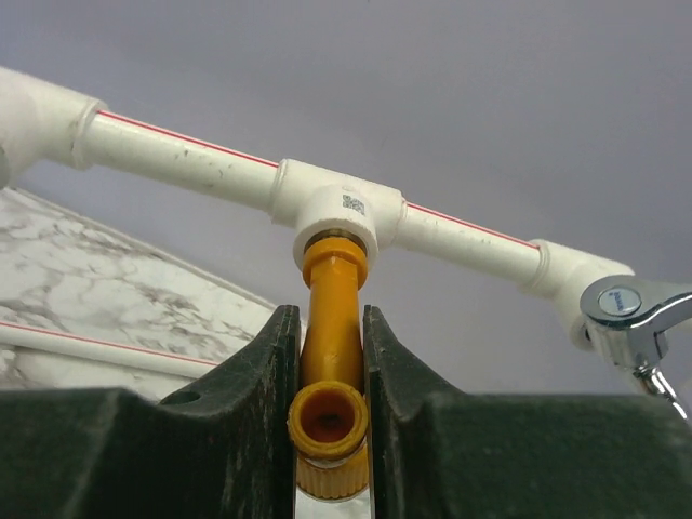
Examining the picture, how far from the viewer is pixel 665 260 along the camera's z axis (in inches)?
20.90

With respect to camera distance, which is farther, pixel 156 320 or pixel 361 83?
pixel 156 320

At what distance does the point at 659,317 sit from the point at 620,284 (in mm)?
20

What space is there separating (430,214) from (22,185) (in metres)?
0.814

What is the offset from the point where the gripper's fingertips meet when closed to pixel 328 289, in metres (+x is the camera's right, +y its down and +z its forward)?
(-0.002, -0.010, 0.005)

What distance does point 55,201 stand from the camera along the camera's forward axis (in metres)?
0.733

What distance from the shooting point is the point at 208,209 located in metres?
0.665

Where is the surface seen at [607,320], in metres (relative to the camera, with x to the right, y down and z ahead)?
(0.105, 0.024, 0.171)

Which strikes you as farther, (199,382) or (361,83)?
(361,83)

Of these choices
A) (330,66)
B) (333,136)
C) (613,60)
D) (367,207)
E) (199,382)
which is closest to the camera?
(199,382)

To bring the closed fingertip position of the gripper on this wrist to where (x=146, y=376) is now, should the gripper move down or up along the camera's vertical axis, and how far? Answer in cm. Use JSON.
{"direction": "down", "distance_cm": 12.3}

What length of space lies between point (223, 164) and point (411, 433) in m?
0.173

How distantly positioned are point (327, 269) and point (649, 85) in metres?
0.475

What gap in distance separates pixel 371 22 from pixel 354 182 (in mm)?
366

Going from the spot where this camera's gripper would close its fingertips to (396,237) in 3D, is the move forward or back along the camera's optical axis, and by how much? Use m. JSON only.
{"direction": "forward", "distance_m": 0.061}

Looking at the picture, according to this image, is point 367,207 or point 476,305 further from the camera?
point 476,305

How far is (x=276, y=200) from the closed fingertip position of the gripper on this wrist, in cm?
7.4

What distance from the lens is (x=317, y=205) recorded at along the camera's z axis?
185 mm

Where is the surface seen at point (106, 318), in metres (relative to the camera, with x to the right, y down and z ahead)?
(-0.331, 0.076, 0.573)

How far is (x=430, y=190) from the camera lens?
22.14 inches

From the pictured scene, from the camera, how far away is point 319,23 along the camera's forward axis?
49.7 cm

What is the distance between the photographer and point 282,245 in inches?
26.01

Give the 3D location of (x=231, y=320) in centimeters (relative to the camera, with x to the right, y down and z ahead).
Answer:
(-18.1, 8.9, 65.3)

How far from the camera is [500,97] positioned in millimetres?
488

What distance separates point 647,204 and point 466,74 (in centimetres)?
26.9

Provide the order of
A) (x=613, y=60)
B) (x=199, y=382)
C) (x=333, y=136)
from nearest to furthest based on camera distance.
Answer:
(x=199, y=382) < (x=613, y=60) < (x=333, y=136)

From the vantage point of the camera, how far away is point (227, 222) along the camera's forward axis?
0.667 m
